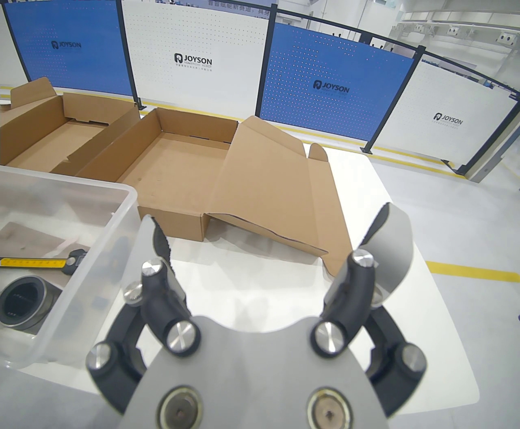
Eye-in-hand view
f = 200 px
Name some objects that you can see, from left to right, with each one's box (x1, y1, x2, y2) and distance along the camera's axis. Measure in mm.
1. clear plastic bin: [0, 166, 140, 368]; 290 mm
2. open cardboard box: [76, 108, 351, 275]; 432 mm
3. white barrier panel: [123, 1, 268, 119]; 2005 mm
4. blue barrier panel: [260, 23, 412, 141]; 2044 mm
5. white barrier panel: [375, 61, 516, 164]; 2058 mm

